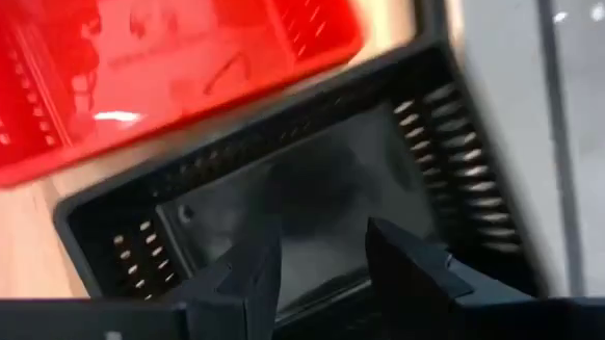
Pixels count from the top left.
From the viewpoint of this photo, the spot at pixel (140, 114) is 21.6 centimetres away.
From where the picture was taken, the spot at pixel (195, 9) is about 22.3 centimetres away.
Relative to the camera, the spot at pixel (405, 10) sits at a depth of 26.7 centimetres.
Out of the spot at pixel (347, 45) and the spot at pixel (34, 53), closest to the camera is the spot at pixel (347, 45).
